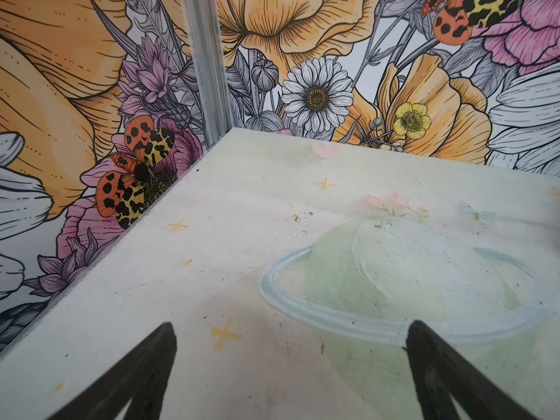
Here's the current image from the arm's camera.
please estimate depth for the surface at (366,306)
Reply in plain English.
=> Somewhere near 20.3 centimetres.
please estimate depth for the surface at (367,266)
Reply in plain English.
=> Somewhere near 23.2 centimetres.
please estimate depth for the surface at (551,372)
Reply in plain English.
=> Somewhere near 16.5 centimetres.
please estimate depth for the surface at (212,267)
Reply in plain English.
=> Somewhere near 23.8 centimetres.
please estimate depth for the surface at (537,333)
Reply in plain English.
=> Somewhere near 18.4 centimetres.
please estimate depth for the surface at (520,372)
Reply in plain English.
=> Somewhere near 16.6 centimetres.
